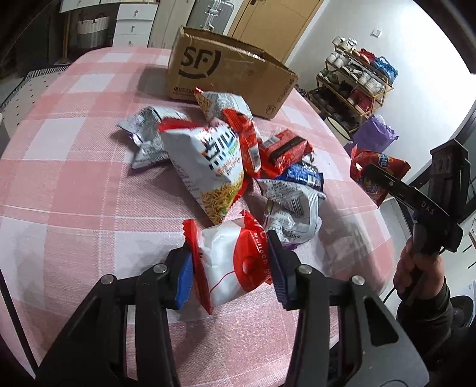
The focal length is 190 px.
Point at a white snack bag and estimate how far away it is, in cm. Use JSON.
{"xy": [205, 155], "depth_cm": 12.5}
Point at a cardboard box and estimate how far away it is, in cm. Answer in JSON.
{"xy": [207, 61], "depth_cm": 21.9}
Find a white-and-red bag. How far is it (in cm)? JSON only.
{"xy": [228, 251], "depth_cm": 10.6}
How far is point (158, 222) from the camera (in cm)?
17.0
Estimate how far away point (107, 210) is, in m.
0.151
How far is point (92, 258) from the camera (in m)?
0.121
